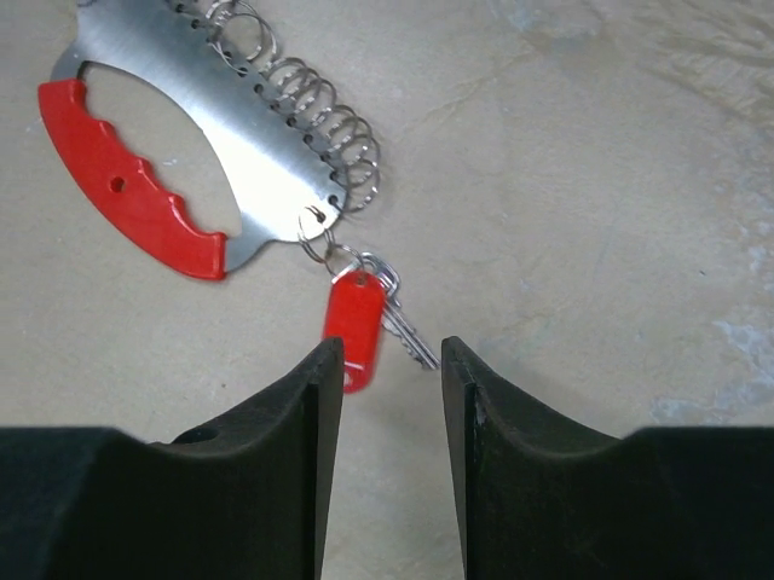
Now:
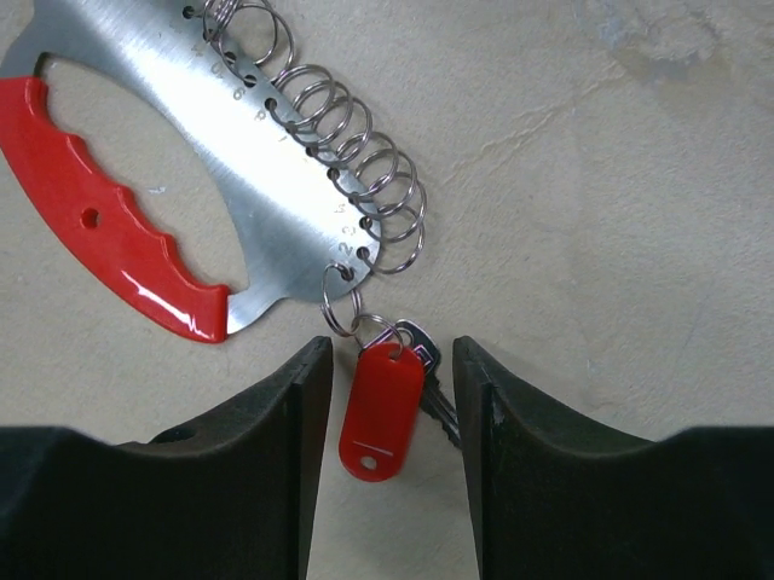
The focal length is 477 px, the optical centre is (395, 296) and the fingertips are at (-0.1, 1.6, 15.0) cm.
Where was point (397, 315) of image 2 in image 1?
[363, 249]
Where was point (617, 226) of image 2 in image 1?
[536, 168]
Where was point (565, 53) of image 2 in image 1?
[485, 38]
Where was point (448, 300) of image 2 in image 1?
[403, 235]
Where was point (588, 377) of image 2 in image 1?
[522, 293]
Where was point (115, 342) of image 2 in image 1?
[134, 287]
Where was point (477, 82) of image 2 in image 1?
[418, 64]
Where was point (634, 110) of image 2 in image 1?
[542, 77]
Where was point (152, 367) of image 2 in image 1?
[164, 307]
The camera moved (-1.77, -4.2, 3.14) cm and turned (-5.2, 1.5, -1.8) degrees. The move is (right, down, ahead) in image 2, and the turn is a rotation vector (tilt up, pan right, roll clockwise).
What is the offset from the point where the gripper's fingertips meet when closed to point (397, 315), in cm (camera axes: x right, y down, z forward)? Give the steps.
Same point in image 1: (363, 249)
Lens distortion: small
With the camera's turn undone = (363, 249) rotated by (5.2, -1.5, 1.8) degrees = (352, 203)
Parallax in y = 203 − 315 = -112 px
Pixels from centre = 203 − 296 = -93 px
Depth = (focal length × move down − pixels from centre × move ahead) ÷ parallax = (477 × (-4.2) − (-93) × 3.14) ÷ (-112) = (-2003.4 − (-292.02)) ÷ (-112) = -1711.38 ÷ (-112) = 15.3 cm
Right of the camera = (x − centre x) × depth ÷ focal length = (397 − 395) × 15.3 ÷ 477 = 0.1 cm
Down from the camera = (y − centre y) × depth ÷ focal length = (315 − 296) × 15.3 ÷ 477 = 0.6 cm
Offset = (right, down, depth) − fingertips = (0.1, 0.6, 15.3) − (-0.1, 1.6, 15.0) = (0.2, -1.0, 0.3) cm
Between the fingers? maybe
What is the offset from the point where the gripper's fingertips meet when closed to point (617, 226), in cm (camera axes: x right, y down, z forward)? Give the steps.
Same point in image 1: (536, 168)
Lens distortion: small
With the camera's turn undone = (536, 168) rotated by (5.2, -1.5, 1.8) degrees = (531, 126)
Parallax in y = 126 − 226 = -100 px
Pixels from centre = 126 − 296 = -170 px
Depth = (focal length × move down − pixels from centre × move ahead) ÷ parallax = (477 × (-4.2) − (-170) × 3.14) ÷ (-100) = (-2003.4 − (-533.8)) ÷ (-100) = -1469.6 ÷ (-100) = 14.7 cm
Right of the camera = (x − centre x) × depth ÷ focal length = (617 − 395) × 14.7 ÷ 477 = 6.8 cm
Down from the camera = (y − centre y) × depth ÷ focal length = (226 − 296) × 14.7 ÷ 477 = -2.2 cm
Offset = (right, down, depth) − fingertips = (6.8, -2.2, 14.7) − (-0.1, 1.6, 15.0) = (6.9, -3.8, -0.3) cm
Between the fingers? no
